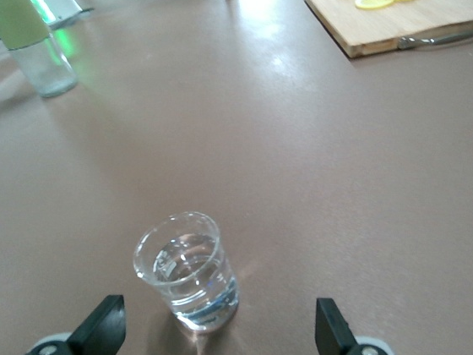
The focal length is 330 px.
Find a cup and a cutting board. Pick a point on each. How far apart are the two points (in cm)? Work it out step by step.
Cup: pixel (179, 255), depth ≈ 20.7 cm
Cutting board: pixel (451, 8), depth ≈ 43.8 cm
Gap across the image ≈ 42.8 cm
Depth gap = 43.8 - 20.7 = 23.1 cm
Distance = sqrt(gap across the image^2 + depth gap^2) = sqrt(42.8^2 + 23.1^2) = 48.6 cm
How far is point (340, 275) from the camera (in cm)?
20.5
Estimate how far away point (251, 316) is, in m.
0.20
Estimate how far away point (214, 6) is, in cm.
77.3
